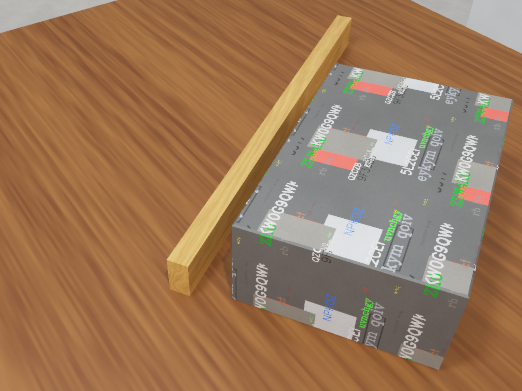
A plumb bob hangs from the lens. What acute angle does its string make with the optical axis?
49°
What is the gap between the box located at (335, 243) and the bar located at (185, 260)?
1.8 centimeters
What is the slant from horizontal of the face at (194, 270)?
90°
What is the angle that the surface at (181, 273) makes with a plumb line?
0°
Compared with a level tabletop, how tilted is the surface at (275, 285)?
90°
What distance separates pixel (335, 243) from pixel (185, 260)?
6.8 centimeters
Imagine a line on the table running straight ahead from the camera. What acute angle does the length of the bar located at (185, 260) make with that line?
20°
